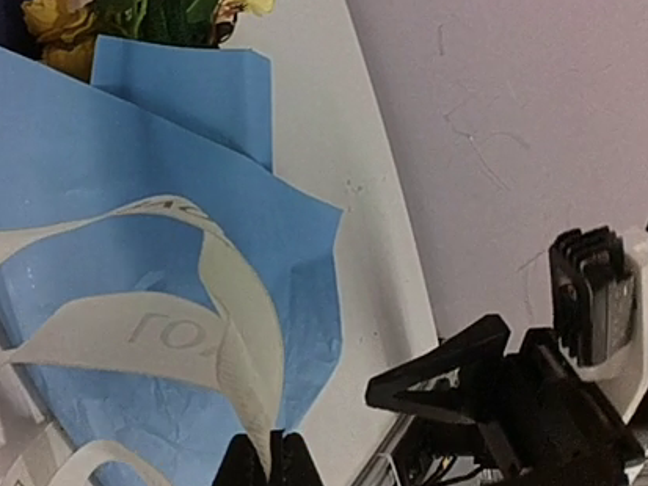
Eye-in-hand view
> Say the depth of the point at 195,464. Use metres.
0.313 metres.
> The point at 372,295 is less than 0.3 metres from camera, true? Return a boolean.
False
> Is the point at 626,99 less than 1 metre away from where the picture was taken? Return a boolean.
True
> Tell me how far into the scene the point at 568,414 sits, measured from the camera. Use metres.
The depth is 0.216 metres.
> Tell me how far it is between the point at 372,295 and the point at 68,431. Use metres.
About 0.423 metres, straight-line.
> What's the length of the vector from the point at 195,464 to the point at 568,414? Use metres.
roughly 0.220 metres
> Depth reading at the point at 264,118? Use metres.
Maybe 0.396 metres.
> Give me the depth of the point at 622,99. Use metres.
Roughly 0.622 metres from the viewpoint.
